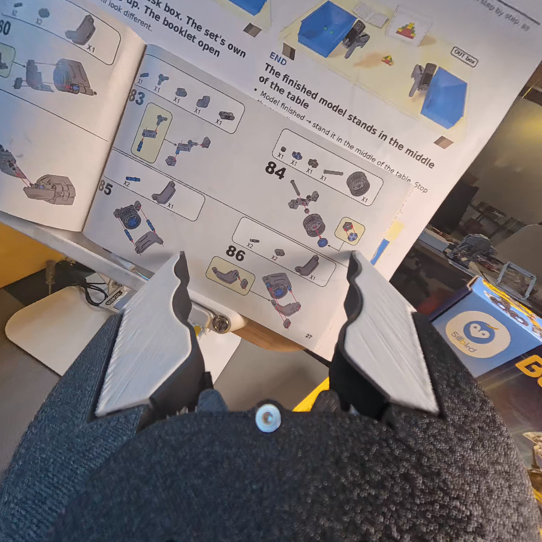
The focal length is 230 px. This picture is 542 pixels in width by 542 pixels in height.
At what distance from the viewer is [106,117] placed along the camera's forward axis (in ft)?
0.461

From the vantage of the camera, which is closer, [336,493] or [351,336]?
[336,493]

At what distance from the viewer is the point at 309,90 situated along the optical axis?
138 mm

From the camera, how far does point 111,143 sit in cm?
14.7

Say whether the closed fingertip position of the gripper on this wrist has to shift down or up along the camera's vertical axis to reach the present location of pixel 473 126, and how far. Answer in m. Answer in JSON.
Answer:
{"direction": "up", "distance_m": 0.071}

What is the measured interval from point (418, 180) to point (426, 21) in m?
0.087

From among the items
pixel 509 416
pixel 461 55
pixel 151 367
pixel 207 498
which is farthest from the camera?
pixel 509 416

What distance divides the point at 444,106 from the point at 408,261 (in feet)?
7.404

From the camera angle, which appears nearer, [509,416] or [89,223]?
[89,223]

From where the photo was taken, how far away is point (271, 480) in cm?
4.3

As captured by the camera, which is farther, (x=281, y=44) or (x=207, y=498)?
(x=281, y=44)

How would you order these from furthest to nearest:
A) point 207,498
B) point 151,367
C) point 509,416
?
1. point 509,416
2. point 151,367
3. point 207,498

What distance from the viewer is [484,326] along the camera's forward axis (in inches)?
8.41

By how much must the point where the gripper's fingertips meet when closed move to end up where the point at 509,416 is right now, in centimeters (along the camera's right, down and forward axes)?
(22.0, 14.8, 5.7)

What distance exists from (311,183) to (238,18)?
10.5 centimetres

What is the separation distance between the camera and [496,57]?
0.131m

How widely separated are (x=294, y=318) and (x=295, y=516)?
0.121 meters

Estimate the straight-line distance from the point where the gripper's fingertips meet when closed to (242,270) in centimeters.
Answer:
2.4

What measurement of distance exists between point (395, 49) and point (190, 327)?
18.8 centimetres

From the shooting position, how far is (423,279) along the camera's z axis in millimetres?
2008

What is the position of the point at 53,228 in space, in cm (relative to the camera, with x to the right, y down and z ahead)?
(-14.4, -2.8, 15.0)

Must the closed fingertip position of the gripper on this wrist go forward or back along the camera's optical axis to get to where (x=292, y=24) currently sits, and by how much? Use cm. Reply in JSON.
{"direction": "back", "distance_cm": 1.9}

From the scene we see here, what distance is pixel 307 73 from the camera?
0.137 metres

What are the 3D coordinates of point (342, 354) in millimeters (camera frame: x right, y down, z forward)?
(22, 26, 71)

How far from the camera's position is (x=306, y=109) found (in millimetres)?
140

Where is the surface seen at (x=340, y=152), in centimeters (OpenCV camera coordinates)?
(4.2, -7.2, 13.8)

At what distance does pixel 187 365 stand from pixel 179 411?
15 mm
